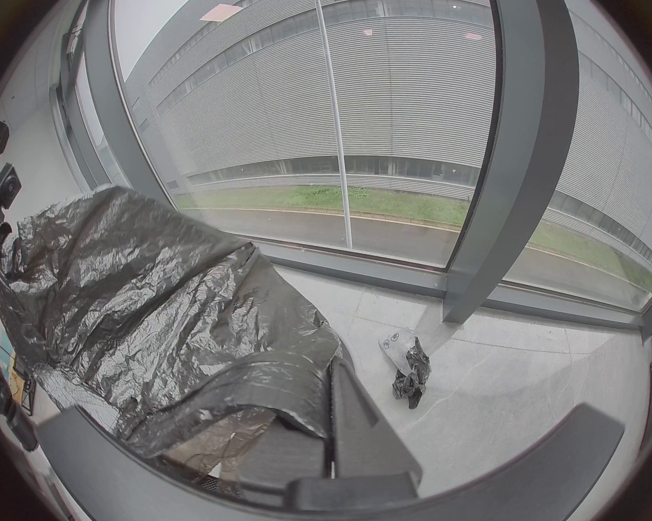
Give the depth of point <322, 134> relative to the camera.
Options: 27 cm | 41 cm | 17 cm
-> 41 cm
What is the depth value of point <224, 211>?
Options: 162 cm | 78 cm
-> 78 cm
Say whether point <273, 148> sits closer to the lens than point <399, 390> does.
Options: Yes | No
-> No
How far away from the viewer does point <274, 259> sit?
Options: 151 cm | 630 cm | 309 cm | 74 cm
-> 74 cm
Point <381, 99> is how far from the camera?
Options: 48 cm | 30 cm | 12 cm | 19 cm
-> 30 cm
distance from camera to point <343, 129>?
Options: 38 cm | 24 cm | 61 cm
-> 38 cm
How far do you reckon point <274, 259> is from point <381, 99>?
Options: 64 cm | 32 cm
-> 64 cm
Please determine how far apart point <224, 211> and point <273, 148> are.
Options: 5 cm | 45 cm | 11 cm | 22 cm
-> 45 cm
